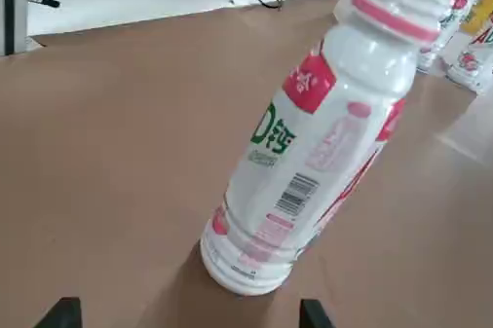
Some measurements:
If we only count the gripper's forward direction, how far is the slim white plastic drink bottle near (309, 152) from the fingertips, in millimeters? 35 millimeters
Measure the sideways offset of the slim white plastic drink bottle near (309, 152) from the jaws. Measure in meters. 0.054 meters right
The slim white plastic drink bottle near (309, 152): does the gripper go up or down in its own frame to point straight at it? up
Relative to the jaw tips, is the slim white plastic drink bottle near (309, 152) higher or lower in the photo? higher
